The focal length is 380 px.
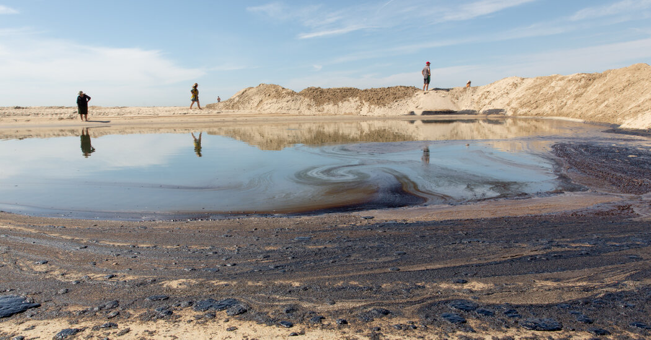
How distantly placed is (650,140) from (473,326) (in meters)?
13.3

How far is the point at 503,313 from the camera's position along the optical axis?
7.96 ft

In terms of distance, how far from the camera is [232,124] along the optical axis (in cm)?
2231

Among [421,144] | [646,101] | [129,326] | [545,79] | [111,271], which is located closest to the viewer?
[129,326]

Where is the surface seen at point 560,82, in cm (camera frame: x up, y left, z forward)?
(687, -1832, 2984)

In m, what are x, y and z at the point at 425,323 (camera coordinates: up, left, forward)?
(-0.94, -0.61, 2.34)

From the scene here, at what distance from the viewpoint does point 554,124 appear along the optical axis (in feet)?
66.6

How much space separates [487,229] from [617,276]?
1.34 meters

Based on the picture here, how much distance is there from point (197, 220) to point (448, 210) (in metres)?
3.21

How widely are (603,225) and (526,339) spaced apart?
114 inches

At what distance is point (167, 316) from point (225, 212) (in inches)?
108

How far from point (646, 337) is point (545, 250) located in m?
1.37

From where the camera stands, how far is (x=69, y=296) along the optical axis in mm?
2680

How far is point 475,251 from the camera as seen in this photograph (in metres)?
3.50

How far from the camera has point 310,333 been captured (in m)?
2.25

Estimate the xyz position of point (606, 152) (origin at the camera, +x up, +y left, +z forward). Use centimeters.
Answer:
(43, -702, 956)

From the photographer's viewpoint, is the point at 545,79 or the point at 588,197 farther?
the point at 545,79

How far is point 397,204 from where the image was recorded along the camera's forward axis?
17.9 feet

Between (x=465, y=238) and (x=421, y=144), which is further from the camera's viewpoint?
(x=421, y=144)

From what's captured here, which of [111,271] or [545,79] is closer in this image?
[111,271]

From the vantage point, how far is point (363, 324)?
2328 millimetres

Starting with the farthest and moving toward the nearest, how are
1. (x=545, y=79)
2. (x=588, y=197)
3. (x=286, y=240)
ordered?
(x=545, y=79) → (x=588, y=197) → (x=286, y=240)

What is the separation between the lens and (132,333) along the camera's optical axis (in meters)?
2.24
